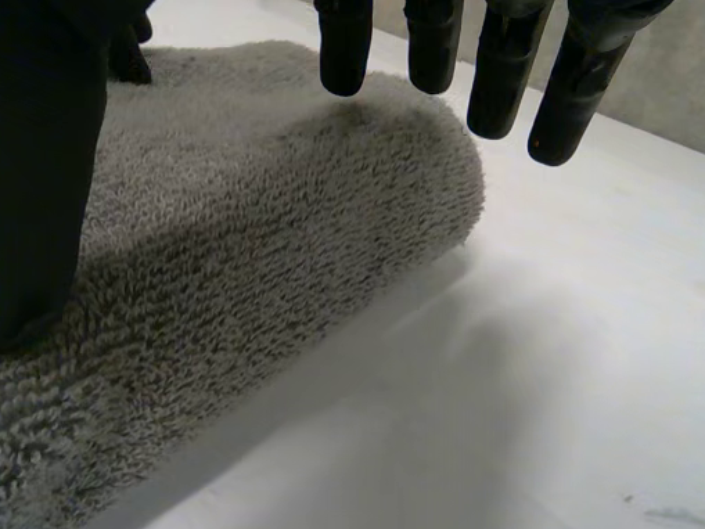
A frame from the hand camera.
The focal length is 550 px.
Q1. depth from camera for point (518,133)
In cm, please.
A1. Approx. 44.9 cm.

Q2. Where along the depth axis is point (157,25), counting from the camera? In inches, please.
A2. Approx. 19.7 in.

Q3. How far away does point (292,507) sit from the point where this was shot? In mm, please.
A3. Approx. 126 mm.

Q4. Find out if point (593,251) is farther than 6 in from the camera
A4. Yes.

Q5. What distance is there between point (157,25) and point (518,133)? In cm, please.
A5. Approx. 33.8 cm.

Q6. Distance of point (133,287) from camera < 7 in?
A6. Yes.

